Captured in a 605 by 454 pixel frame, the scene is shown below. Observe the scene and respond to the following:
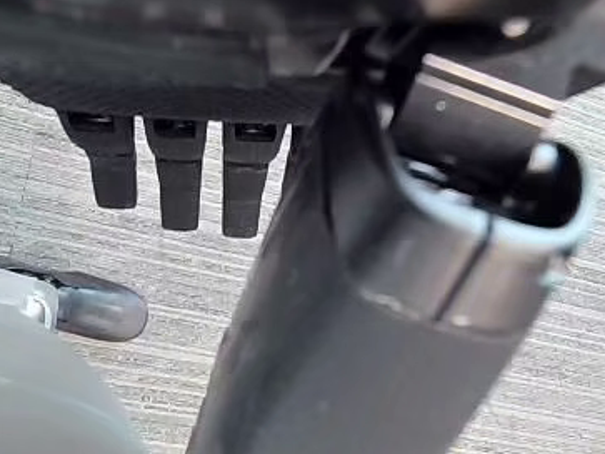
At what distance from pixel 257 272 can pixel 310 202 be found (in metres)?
0.017

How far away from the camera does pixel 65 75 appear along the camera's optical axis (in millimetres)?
64

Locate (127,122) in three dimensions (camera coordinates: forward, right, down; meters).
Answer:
(0.114, -0.040, -0.024)

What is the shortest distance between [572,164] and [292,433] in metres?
0.045

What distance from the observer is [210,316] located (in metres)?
0.615

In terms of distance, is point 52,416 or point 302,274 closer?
point 302,274

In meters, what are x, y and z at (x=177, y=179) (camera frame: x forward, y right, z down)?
(0.151, -0.038, -0.014)

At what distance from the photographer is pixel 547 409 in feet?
2.463

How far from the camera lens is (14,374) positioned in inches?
4.33

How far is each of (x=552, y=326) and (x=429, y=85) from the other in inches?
31.27

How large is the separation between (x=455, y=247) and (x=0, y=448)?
9.0 cm

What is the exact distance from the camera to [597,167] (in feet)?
2.568

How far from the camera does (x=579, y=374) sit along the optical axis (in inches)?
30.16

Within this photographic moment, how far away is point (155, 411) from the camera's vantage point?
0.590 meters

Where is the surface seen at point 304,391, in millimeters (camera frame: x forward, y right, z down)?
(61, 0, 20)

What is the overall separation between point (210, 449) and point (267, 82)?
5.4 cm

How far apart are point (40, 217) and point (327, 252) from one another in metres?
0.588

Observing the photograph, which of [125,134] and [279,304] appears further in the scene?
[125,134]

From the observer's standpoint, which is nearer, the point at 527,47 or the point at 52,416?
the point at 527,47

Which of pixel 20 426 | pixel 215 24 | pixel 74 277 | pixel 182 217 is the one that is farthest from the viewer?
pixel 74 277

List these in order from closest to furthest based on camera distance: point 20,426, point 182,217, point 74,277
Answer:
point 20,426, point 182,217, point 74,277

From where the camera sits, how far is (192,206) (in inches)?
6.72

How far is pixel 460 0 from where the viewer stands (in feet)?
0.167
